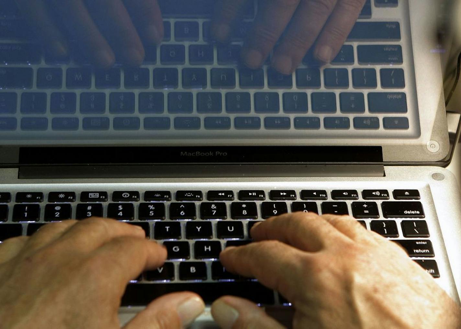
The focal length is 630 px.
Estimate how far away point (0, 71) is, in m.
0.384
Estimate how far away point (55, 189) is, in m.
0.380
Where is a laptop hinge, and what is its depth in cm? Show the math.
Position in the image: (192, 172)
Edge pixels: (18, 174), (383, 169)
Apparent span = √((383 − 18)² + (174 − 169)²) = 365 px
Physical span ≈ 22.7 cm
Depth = focal length × physical span ÷ apparent span = 630 × 22.7 ÷ 365 = 39.2 cm
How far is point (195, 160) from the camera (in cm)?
39.1
